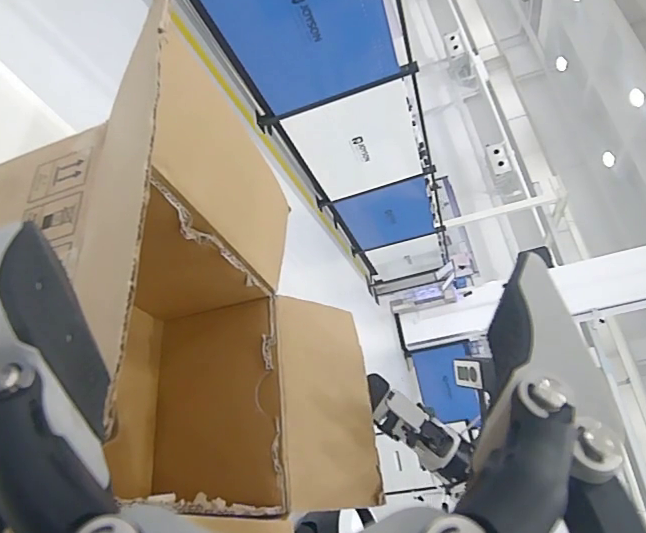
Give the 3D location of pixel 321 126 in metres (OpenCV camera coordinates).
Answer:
(-0.006, -1.047, 3.529)

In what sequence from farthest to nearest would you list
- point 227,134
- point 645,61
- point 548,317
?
1. point 645,61
2. point 227,134
3. point 548,317

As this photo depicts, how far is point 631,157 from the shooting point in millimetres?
6061

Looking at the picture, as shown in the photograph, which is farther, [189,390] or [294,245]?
[294,245]

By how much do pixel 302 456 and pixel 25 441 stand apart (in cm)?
46.0

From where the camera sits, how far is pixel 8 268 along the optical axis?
0.288 ft

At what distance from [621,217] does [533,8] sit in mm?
3186

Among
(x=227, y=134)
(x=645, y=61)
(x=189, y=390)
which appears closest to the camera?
(x=227, y=134)

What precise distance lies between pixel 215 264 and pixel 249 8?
2.500 m

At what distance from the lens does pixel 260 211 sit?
516mm

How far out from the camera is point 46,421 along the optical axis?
0.077 metres

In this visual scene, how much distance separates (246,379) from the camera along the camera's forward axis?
0.527 metres

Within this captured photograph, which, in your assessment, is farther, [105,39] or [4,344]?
[105,39]

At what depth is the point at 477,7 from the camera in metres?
6.906

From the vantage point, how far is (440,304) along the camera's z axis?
6721 millimetres

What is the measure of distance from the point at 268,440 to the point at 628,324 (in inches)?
283.35

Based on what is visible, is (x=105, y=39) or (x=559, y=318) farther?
(x=105, y=39)

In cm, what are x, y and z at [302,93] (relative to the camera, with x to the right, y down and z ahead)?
(-13.5, -118.2, 319.6)

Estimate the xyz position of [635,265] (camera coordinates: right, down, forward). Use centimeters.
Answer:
(324.7, -1.1, 515.9)

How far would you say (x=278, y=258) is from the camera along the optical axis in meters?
0.560

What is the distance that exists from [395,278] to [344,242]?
1358 mm

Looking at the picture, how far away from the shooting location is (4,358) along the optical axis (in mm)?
79

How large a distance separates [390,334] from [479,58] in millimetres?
4132
